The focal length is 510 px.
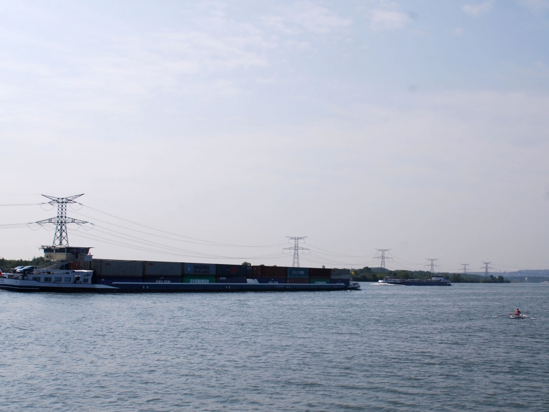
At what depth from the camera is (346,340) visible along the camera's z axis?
42.8 metres

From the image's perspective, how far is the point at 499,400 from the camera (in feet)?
84.0

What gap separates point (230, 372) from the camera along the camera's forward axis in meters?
30.1

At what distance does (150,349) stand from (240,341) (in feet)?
25.1

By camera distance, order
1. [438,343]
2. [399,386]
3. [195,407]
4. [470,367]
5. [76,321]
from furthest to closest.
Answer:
[76,321] > [438,343] > [470,367] > [399,386] > [195,407]

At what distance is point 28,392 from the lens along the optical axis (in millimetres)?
25079

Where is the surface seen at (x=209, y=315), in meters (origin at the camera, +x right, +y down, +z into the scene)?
(-7.58, 12.79, 59.85)

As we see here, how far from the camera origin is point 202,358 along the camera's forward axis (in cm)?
3384

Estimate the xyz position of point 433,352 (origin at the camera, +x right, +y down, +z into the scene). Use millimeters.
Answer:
(11554, 10705, 37710)

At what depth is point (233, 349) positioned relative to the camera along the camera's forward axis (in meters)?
37.3

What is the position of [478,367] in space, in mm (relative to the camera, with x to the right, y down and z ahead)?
(12983, 10256, 32957)

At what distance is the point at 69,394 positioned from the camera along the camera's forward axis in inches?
977

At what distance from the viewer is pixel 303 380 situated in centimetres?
2847

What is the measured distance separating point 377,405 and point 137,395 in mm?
11513

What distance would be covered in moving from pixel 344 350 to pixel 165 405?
688 inches

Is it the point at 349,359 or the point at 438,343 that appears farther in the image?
the point at 438,343

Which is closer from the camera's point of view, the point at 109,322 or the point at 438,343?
the point at 438,343

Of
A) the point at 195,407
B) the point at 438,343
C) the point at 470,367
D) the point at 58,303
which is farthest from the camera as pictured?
the point at 58,303

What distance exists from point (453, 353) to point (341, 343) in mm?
8307

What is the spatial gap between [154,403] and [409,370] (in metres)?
15.8

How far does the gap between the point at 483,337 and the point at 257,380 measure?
86.7ft

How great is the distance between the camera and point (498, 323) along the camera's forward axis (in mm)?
57802
